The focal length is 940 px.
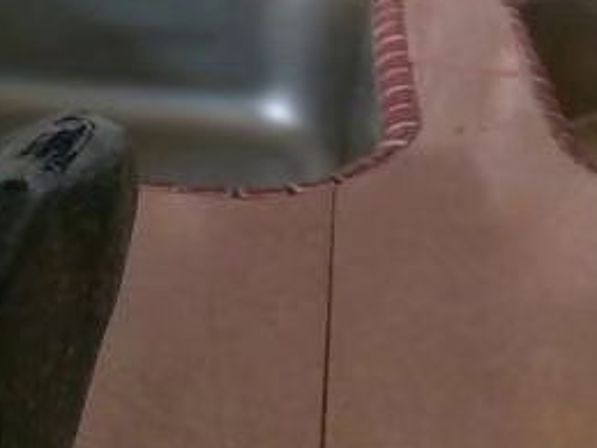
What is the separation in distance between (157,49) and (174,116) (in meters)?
0.051

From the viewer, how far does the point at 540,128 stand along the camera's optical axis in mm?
422

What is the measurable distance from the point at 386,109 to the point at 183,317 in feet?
0.584

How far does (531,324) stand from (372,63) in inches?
8.84

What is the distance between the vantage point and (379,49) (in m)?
0.491

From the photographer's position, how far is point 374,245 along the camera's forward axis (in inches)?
13.20

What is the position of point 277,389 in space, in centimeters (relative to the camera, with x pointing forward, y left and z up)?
(27.6, 0.5, -4.6)

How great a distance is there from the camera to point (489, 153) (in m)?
0.397

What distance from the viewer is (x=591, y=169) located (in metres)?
0.394

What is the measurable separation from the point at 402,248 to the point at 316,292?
4.2cm

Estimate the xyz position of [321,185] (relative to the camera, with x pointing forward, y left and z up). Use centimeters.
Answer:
(36.5, -1.0, 1.6)

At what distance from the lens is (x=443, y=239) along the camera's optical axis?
0.344 meters

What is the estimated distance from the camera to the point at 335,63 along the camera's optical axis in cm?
61.2

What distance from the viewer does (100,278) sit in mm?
90

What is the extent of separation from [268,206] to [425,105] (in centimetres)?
12.0

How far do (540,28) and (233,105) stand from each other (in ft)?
0.752

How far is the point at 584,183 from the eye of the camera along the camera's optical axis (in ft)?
1.263

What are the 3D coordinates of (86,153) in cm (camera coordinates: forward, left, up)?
(8.8, 2.0, 0.7)
